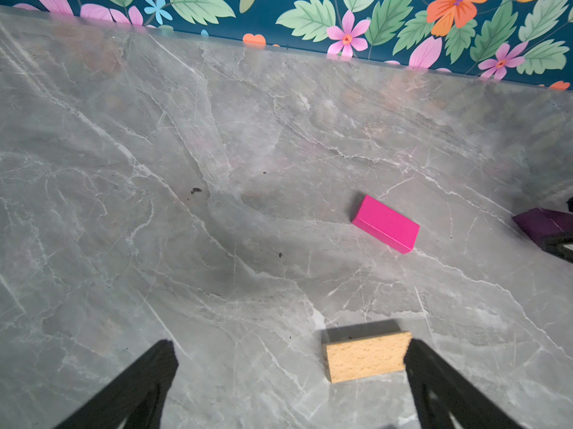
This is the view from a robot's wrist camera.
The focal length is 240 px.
Operator: Tell me the distance between the camera and the tan brick at (365, 356).
1. 0.11 m
2. 0.06 m
3. 0.33 m
4. 0.19 m
Robot: 4
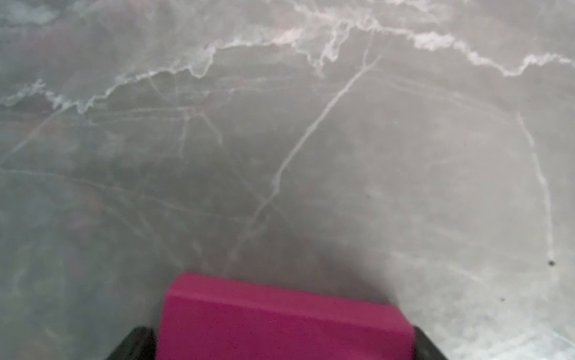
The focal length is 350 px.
Operator: Tell me the distance between the camera and point (39, 239).
1. 0.07 m
2. 0.10 m
Robot: 2
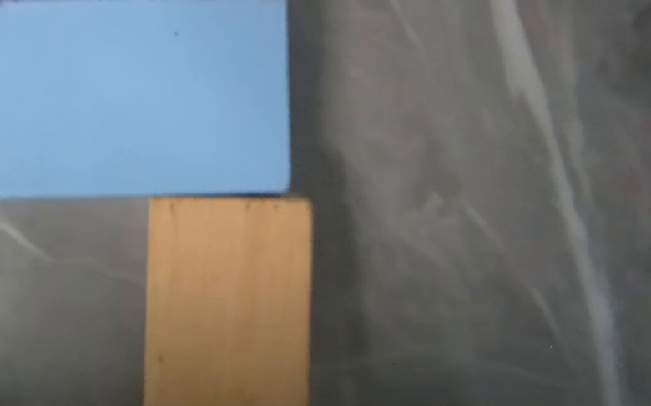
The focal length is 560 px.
Operator: Tell me the distance between the camera and point (344, 215).
1. 0.16 m
2. 0.10 m
Robot: 2
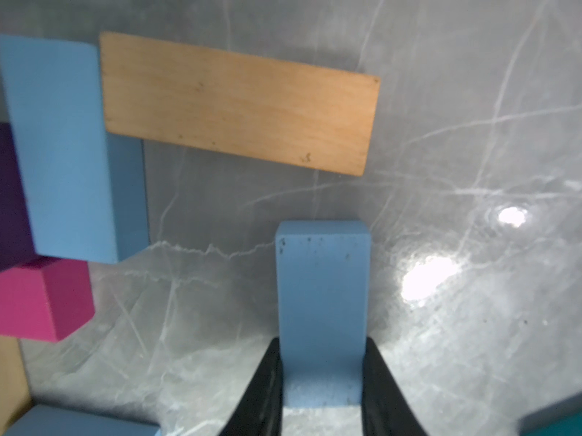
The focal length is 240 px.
Operator: Tell me the distance between the camera and point (545, 235).
1. 0.08 m
2. 0.05 m
3. 0.11 m
Robot: 1
